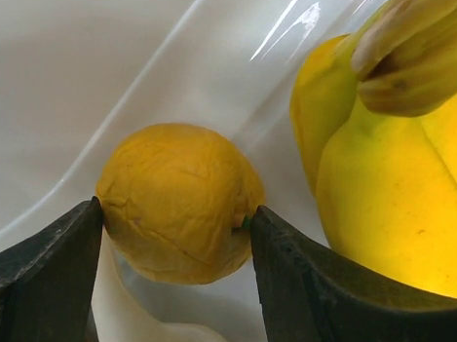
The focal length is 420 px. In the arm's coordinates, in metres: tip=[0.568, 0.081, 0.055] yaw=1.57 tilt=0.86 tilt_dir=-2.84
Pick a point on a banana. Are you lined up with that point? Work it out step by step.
Banana: pixel (447, 210)
Spot straight below the gripper: (174, 213)
Gap right in the image: about 0.082 m
Gap up in the image: about 0.008 m
Image right, in the arm's axes = (cos(yaw), sin(yaw)) = (cos(1.57), sin(1.57)) = (0.001, 1.000)
Image up, in the arm's axes = (-sin(yaw), cos(yaw)) = (-1.000, 0.001)
Move = gap right * image right + gap up * image up = 0.082 * (0.001, 1.000) + 0.008 * (-1.000, 0.001) = (-0.008, 0.082) m
Target = tip + move = (0.568, 0.081) + (-0.008, 0.082) = (0.560, 0.163) m
Distance to move = sqrt((-0.008)^2 + 0.082^2) = 0.082 m
Lined up (within 0.02 m)? 0.082 >= 0.02, so no
